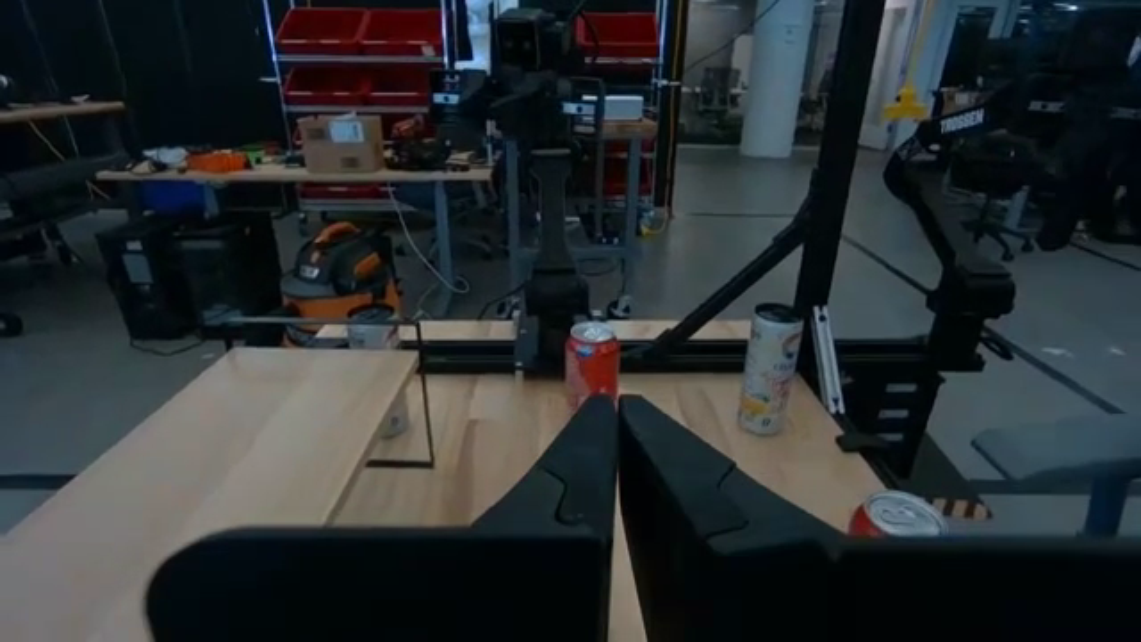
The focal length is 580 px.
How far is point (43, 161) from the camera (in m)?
3.506
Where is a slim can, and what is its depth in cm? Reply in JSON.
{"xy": [778, 323], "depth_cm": 65.3}
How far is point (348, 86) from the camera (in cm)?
352.7
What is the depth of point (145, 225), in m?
2.784
